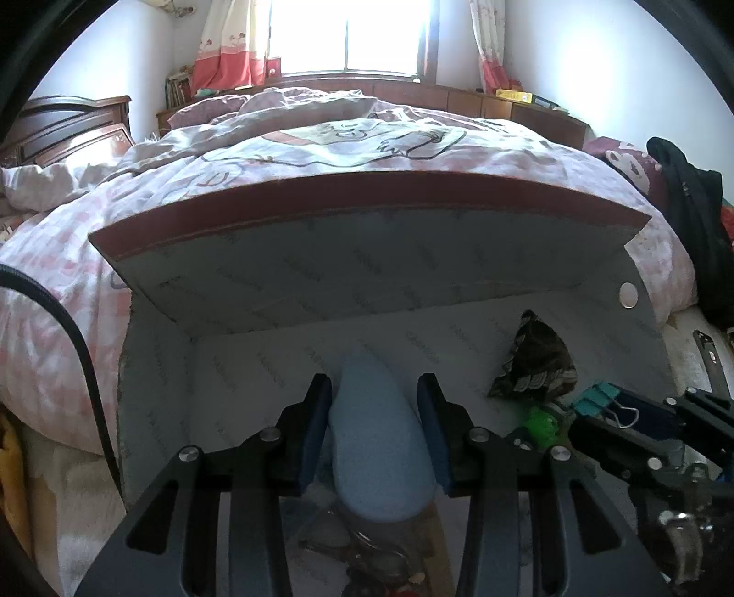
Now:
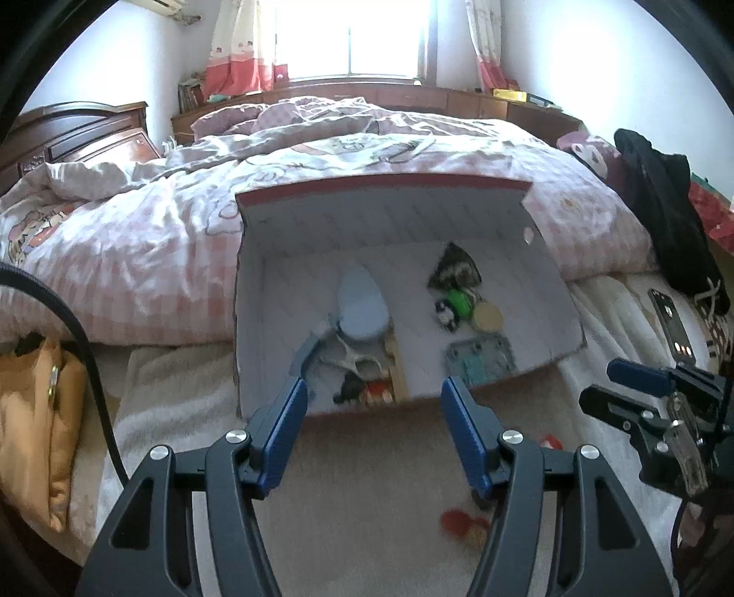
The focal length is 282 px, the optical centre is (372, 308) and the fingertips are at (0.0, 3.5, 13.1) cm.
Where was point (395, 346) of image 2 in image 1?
[436, 528]
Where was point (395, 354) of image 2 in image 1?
[436, 543]
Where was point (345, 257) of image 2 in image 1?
[338, 336]
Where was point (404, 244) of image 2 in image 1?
[442, 308]
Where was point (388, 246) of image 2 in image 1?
[415, 313]
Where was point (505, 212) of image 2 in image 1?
[600, 257]
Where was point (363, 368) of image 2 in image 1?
[380, 562]
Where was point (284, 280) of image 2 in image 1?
[226, 381]
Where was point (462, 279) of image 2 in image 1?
[556, 392]
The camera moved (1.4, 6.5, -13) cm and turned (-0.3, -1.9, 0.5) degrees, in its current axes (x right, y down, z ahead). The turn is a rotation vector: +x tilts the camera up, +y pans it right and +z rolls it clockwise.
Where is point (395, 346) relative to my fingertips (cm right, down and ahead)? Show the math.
Match in image 1: (436, 528)
Lens distortion: too large to triangulate
Depth ~ 22.6 cm
Right of the camera = (x - centre x) * depth / focal length = (395 - 372) * 22.6 / 282 = 1.8 cm
Down from the camera = (y - centre y) * depth / focal length = (346 - 308) * 22.6 / 282 = 3.0 cm
Offset = (right, down, depth) - fingertips = (1.8, 3.0, 22.6) - (0.0, 3.5, 13.1) = (1.8, -0.5, 9.5) cm
If I closed now, would that point be between the fingertips? no
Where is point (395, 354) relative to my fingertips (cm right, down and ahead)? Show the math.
Match in image 1: (436, 543)
Lens distortion: too large to triangulate
Depth ~ 22.2 cm
Right of the camera = (x - centre x) * depth / focal length = (395 - 372) * 22.2 / 282 = 1.8 cm
Down from the camera = (y - centre y) * depth / focal length = (354 - 308) * 22.2 / 282 = 3.6 cm
Offset = (right, down, depth) - fingertips = (1.8, 3.6, 22.2) - (0.0, 3.5, 13.1) = (1.8, 0.1, 9.1) cm
If I closed now, would that point be between the fingertips? no
